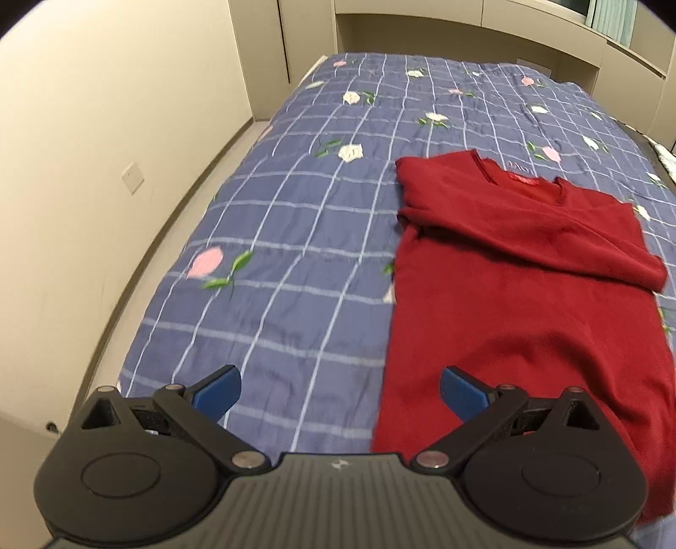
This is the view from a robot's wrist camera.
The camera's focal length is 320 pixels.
(1) In this picture, how far from the camera is the dark red sweater at pixel 519,288? Roughly is fine.
Solution: 31 centimeters
(2) The blue checked bedspread at pixel 295,220 is less than 20 centimeters from camera, true? Answer yes or no.
Solution: no
(3) Who's closer to the camera, point 462,266 or the beige wall at pixel 85,168?
Solution: point 462,266
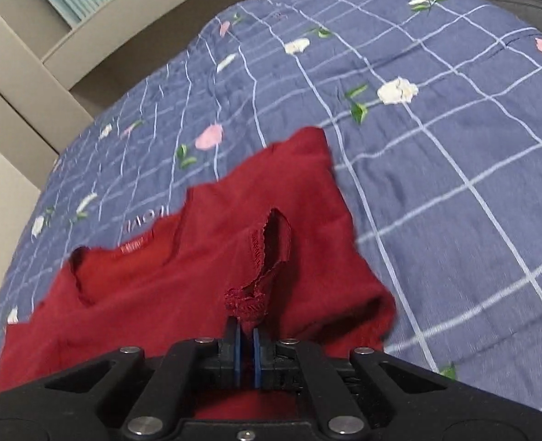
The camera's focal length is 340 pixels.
(4) In this picture, how far from the camera is the blue grid-patterned floral bedspread at pixel 449,157? Roughly is fine.
Solution: 21 centimeters
(5) Point 105,51 is less than 60 centimeters from camera, true? Answer yes or no.
Solution: no
(6) Who's closer to the camera, point 286,126 or point 325,67?
Solution: point 286,126
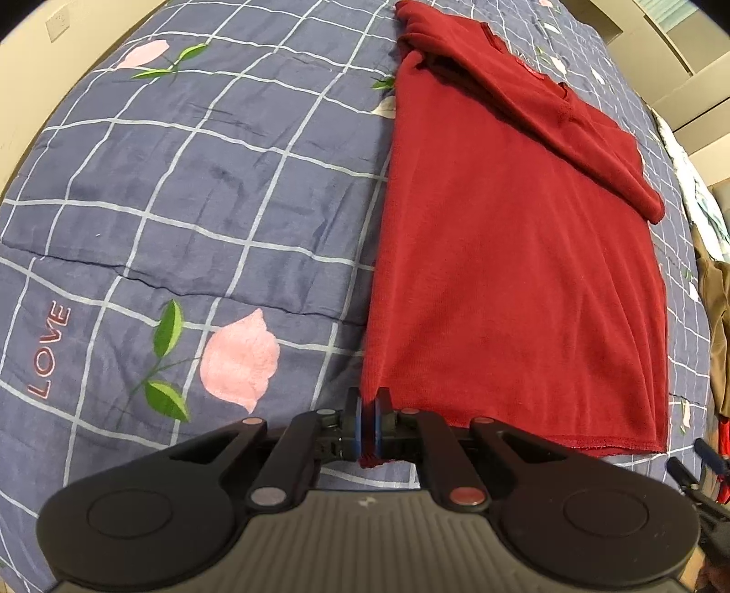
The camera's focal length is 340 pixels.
(7) In this picture, how far from the camera is the red garment at pixel 516,255? Roughly is fine.
Solution: 23 centimeters
(8) The bed at pixel 183,191 is less than 8 centimeters from camera, true? Answer yes or no.
Solution: no
(9) Who's closer to the camera, point 248,442 or point 113,157?
Solution: point 248,442
